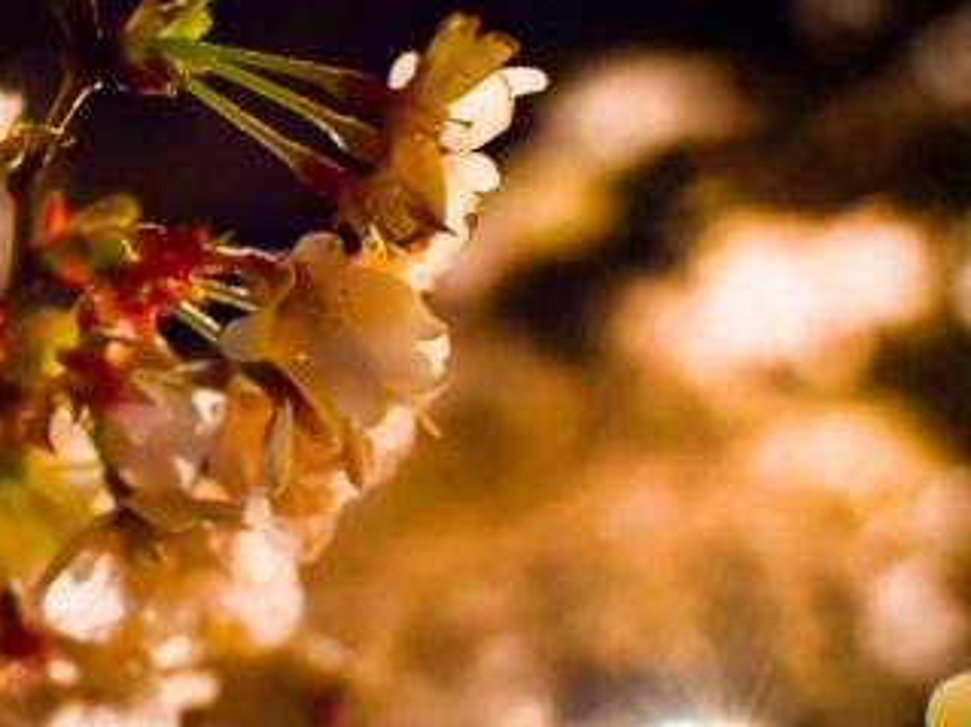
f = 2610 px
From the viewpoint of this photo, the green stem at <35, 174> is 13.2 inches away.
The pink-tinged petal at <162, 433> is at a depth of 13.4 inches.
The depth of the cherry blossom flower at <439, 138> is 13.0 inches.
From where the picture was taken, point <232, 509> is about 13.3 inches away.
The camera sees point <138, 299> at a depth of 13.2 inches.
From the pink-tinged petal at <162, 433> to the green stem at <35, 174> it is 1.5 inches.
